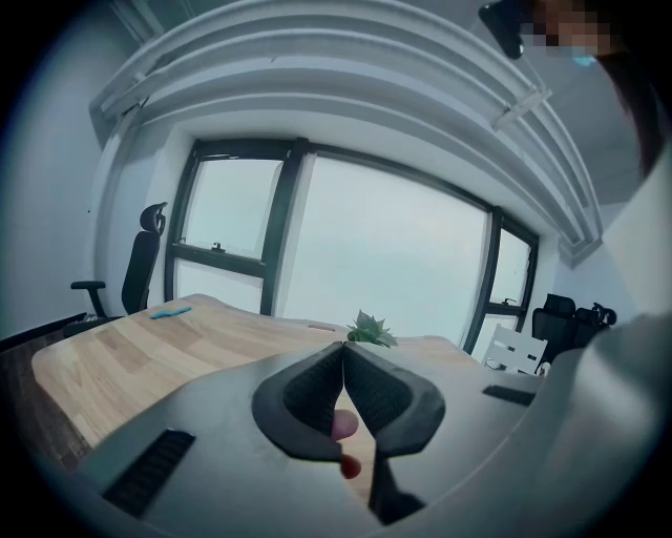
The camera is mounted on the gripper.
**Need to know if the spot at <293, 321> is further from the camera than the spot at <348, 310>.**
No

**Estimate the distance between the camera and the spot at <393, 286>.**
Approximately 105.0 centimeters

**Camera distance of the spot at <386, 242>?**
Approximately 102.4 centimeters

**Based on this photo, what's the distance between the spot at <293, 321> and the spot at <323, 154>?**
Approximately 105.1 centimeters

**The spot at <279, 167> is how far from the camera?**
Approximately 91.8 centimeters

